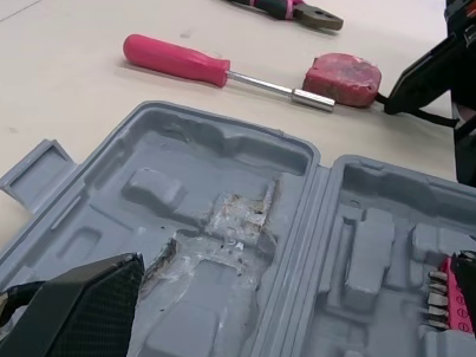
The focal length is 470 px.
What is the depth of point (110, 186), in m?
0.252
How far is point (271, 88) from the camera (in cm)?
36.8
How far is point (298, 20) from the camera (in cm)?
49.0
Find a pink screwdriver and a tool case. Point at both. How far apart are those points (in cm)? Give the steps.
Pink screwdriver: at (150, 53), depth ≈ 36.4 cm
Tool case: at (281, 325), depth ≈ 19.8 cm
Offset across the image ≈ 20.3 cm
Depth offset = 36.4 - 19.8 = 16.6 cm
Straight-line distance = sqrt(offset across the image^2 + depth offset^2) = sqrt(20.3^2 + 16.6^2) = 26.2 cm
